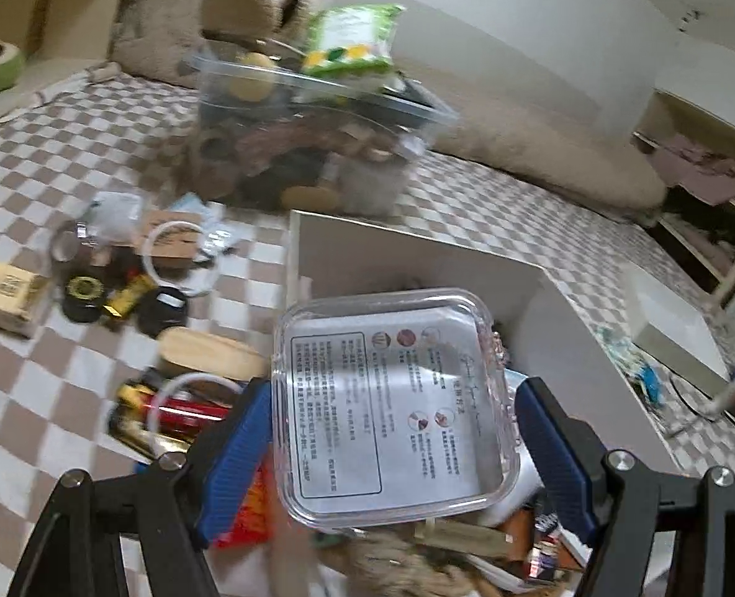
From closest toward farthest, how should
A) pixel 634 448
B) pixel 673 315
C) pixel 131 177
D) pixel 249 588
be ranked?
pixel 249 588, pixel 634 448, pixel 131 177, pixel 673 315

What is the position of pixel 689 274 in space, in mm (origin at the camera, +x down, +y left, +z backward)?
(-78, -1217, -1064)

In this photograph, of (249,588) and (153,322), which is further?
(153,322)

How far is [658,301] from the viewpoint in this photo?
2.459 feet

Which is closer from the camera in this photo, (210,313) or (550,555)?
(550,555)

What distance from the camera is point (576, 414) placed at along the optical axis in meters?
0.30

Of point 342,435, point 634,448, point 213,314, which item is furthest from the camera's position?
point 213,314

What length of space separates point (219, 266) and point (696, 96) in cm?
178.7

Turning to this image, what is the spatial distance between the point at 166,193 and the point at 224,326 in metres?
0.24

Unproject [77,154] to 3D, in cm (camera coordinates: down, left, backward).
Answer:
(-20.6, 43.7, -41.4)

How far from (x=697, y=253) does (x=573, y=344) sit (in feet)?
4.31

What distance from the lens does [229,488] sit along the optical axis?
79 mm

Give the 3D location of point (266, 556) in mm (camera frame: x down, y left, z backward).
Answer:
(159, 65, -190)

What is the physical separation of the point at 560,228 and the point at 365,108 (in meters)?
0.67

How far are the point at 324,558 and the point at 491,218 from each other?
27.88 inches

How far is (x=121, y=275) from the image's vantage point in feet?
1.00

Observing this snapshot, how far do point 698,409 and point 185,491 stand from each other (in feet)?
2.46

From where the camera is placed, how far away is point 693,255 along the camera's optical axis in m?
1.06

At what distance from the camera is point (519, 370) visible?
384 millimetres

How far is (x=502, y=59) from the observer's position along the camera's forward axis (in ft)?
3.65

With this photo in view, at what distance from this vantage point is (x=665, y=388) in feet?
1.58

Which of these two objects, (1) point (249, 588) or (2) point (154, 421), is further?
(2) point (154, 421)

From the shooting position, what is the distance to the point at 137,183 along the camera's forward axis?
0.43m
